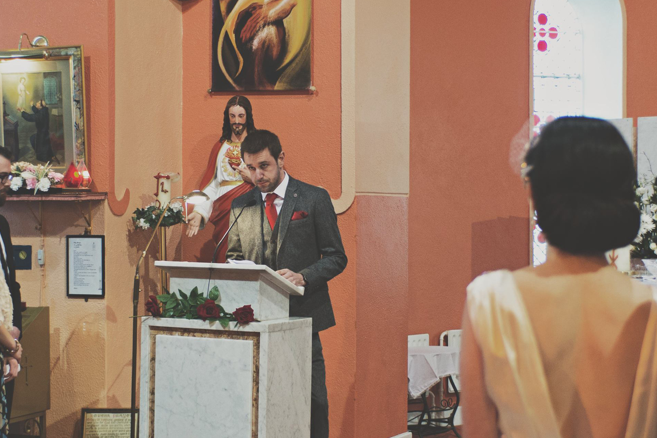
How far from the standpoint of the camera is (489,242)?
934 cm

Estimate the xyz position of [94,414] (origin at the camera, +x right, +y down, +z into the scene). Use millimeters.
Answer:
(-1337, 1114, 6287)

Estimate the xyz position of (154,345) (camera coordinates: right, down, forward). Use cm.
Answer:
(-80, 58, 507)

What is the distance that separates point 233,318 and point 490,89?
5080mm

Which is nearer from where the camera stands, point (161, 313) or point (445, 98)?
point (161, 313)

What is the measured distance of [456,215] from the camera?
30.0ft

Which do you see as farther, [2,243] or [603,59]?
[603,59]

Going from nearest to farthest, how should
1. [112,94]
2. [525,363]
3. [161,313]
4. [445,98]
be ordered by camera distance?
[525,363], [161,313], [112,94], [445,98]

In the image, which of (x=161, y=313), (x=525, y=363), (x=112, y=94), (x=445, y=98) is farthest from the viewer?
(x=445, y=98)

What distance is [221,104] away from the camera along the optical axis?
6.93 meters

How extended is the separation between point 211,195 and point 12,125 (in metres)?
1.24

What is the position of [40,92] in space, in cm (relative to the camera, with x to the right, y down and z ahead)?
(-166, -73, 636)

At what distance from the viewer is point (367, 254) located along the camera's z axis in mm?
6767

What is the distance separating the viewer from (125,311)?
6.44 m

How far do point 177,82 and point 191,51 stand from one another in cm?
22

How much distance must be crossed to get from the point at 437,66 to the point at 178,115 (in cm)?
278

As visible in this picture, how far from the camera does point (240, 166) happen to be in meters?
6.17

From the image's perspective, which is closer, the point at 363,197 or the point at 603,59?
the point at 363,197

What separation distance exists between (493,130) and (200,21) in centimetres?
329

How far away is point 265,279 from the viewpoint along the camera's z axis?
496 cm

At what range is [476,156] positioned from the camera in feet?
30.4

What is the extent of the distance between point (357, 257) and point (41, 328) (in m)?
1.90

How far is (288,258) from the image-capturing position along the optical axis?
5.52 meters
